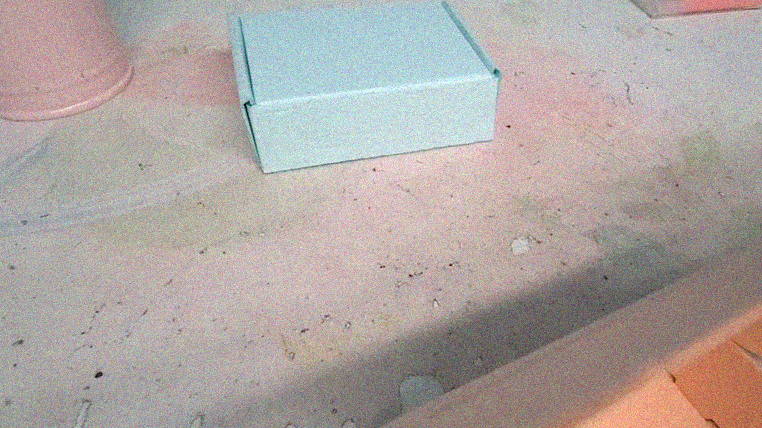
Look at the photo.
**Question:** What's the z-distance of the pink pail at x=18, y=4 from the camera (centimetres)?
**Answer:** Around 27.1 centimeters.

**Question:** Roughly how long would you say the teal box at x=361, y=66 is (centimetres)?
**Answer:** Somewhere around 15.5 centimeters.

